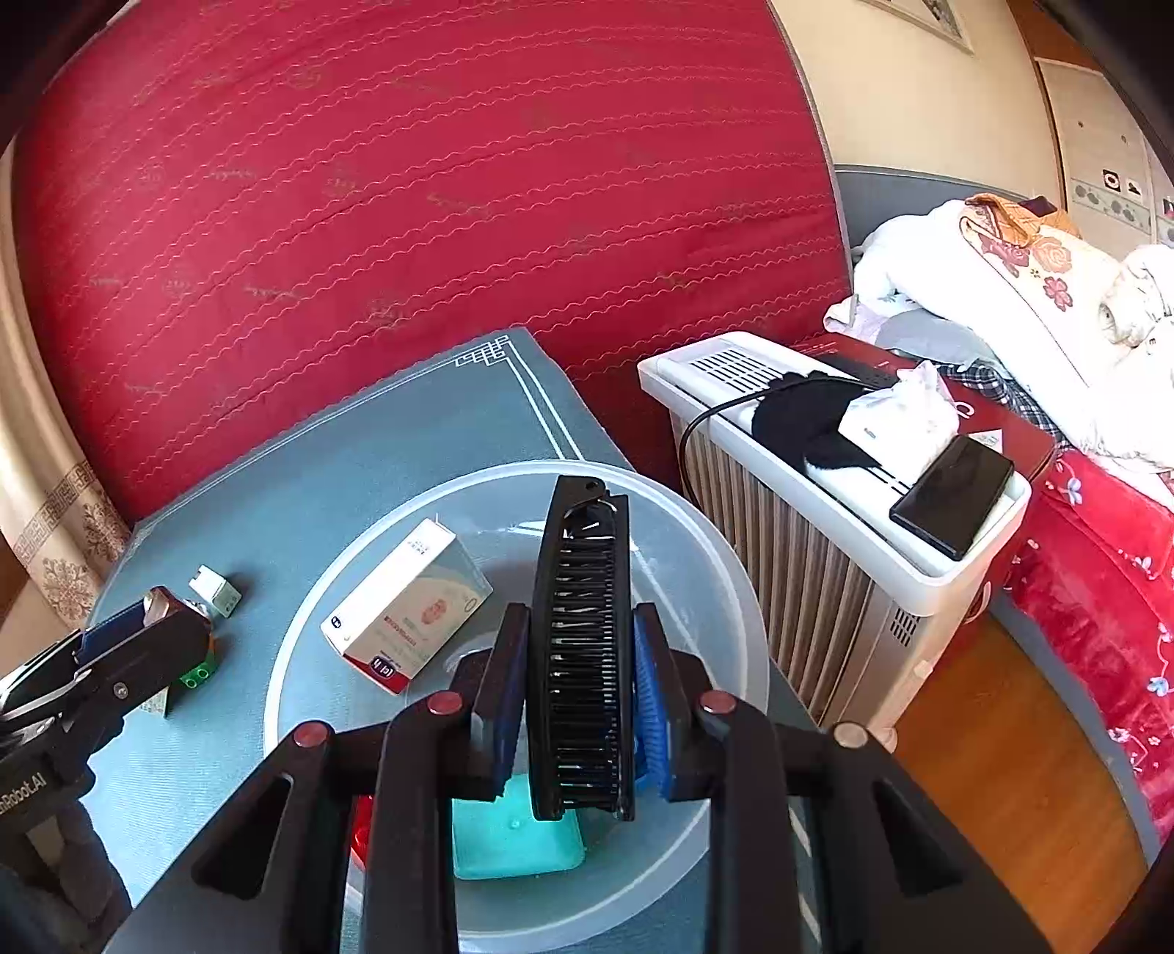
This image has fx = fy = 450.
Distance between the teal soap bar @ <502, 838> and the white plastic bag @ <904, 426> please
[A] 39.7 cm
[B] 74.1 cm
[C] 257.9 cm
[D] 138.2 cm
A
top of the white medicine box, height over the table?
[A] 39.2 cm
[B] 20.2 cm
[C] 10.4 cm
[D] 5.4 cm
D
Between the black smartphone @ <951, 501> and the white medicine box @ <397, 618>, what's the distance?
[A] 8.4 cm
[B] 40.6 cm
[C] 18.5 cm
B
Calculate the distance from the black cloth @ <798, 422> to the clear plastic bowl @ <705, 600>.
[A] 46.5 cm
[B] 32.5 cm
B
